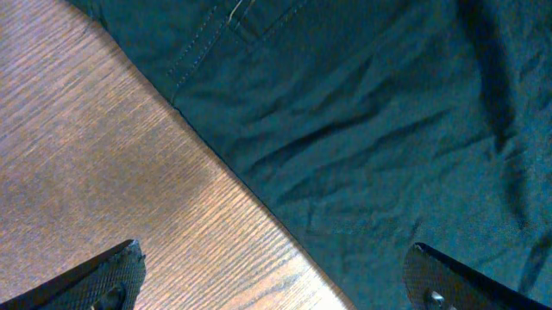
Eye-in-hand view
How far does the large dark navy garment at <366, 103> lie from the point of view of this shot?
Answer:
20.5 cm
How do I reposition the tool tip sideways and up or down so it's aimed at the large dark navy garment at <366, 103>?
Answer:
right 6.8 cm / up 1.9 cm
